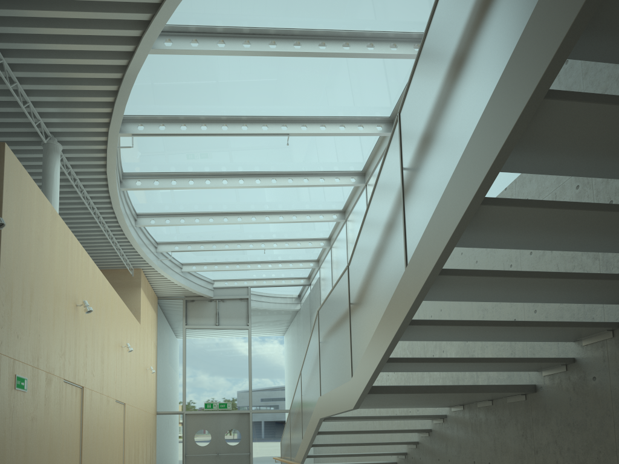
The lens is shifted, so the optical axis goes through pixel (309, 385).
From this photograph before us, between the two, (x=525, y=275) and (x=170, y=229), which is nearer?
(x=525, y=275)

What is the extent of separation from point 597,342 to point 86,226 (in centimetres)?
945

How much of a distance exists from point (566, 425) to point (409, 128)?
249 cm

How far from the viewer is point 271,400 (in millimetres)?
15855

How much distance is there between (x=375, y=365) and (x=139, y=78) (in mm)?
5534

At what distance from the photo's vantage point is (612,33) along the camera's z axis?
5.62 feet

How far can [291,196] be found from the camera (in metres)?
10.5

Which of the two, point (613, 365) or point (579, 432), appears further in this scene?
point (579, 432)

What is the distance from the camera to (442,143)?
2.48m

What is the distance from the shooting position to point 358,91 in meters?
7.29

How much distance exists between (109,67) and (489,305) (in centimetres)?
494

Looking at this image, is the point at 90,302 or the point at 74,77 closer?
the point at 74,77

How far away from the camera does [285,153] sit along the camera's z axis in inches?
345

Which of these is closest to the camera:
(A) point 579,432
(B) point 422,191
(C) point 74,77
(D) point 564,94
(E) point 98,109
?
(D) point 564,94

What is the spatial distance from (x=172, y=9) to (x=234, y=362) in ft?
37.1

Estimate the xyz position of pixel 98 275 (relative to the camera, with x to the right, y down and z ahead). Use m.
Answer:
(-3.50, -1.83, 8.51)

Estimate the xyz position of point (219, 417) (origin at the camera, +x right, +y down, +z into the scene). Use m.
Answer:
(-2.73, 0.98, 15.61)

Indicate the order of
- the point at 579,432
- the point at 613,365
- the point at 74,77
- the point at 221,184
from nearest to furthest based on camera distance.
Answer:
the point at 613,365, the point at 579,432, the point at 74,77, the point at 221,184

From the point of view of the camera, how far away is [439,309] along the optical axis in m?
6.34

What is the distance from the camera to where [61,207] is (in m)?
8.99

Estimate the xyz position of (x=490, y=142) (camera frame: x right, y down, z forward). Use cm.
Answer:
(70, -94, 199)

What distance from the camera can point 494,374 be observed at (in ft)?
16.5

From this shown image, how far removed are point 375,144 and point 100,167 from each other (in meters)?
4.48
